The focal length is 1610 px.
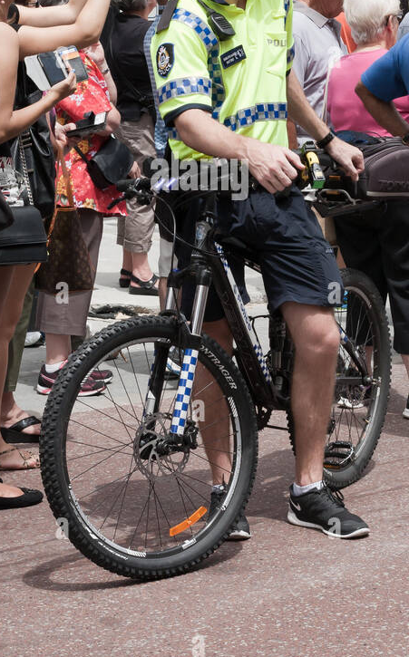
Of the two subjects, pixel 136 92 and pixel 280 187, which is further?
pixel 136 92

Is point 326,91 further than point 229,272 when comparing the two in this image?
Yes

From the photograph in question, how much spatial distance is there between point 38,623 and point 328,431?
142 centimetres

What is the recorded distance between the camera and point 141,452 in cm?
501

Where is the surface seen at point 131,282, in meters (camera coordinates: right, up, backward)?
(-0.47, 0.30, -10.37)

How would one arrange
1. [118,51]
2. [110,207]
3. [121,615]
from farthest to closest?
[118,51] → [110,207] → [121,615]

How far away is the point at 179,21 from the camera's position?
498 centimetres

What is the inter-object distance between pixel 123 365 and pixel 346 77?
7.40 feet

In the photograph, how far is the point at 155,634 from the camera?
4557 mm

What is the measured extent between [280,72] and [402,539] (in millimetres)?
1586

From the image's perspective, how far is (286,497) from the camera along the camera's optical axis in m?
5.96

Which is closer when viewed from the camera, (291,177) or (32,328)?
(291,177)

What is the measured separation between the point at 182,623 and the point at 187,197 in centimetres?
135

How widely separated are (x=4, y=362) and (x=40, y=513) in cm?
60

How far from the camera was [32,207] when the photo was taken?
19.6ft

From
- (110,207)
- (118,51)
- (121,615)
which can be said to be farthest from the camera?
(118,51)

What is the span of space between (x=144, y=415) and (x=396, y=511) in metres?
1.17

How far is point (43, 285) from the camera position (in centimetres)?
711

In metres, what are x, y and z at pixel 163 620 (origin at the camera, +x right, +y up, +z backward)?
(-0.12, -0.83, -4.67)

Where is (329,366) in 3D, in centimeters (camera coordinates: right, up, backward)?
(41, -12, -529)

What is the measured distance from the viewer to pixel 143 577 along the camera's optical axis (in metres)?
4.97

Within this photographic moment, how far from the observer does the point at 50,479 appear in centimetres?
472

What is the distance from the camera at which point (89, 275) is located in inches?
283
